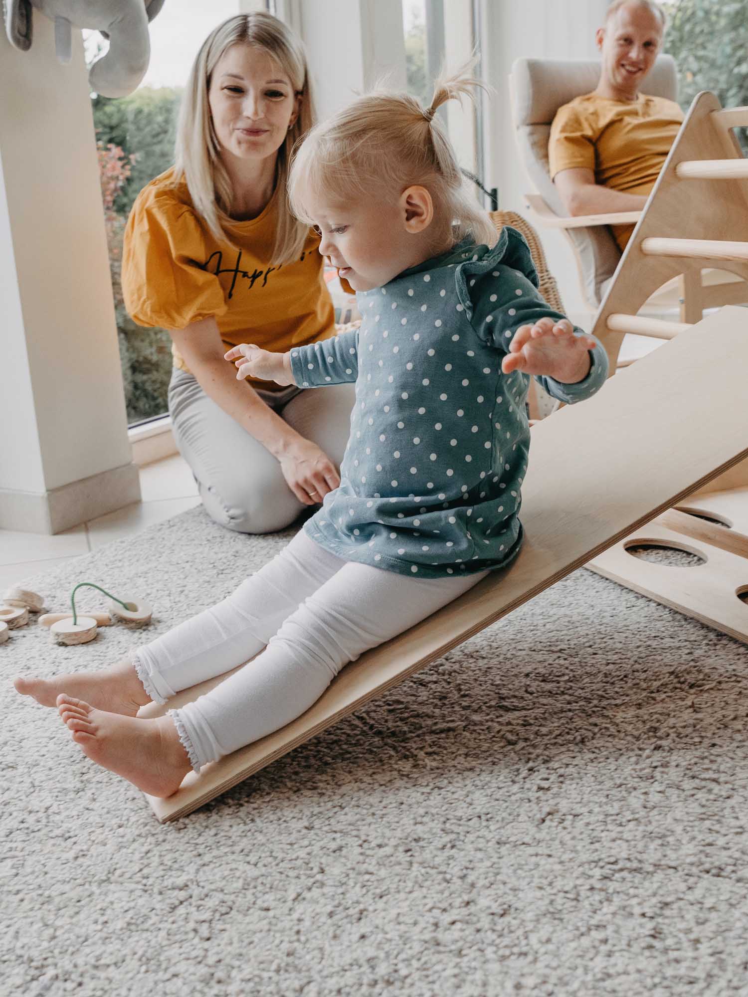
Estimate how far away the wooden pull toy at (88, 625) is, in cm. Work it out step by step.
Endpoints: (51, 635), (150, 607)
Physical size ≈ 14.9 cm
Size in the image = √((150 - 51)² + (635 - 607)²) = 103 px
Focal length ≈ 1030 px
Depth = focal length × physical size / size in the image = 1030 × 14.9 / 103 = 149.0 cm
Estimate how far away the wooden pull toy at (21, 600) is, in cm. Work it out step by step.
Endpoints: (4, 592), (44, 604)
Physical size ≈ 6.2 cm
Size in the image = √((44 - 4)² + (604 - 592)²) = 42 px
Depth = focal length × physical size / size in the image = 1030 × 6.2 / 42 = 152.0 cm
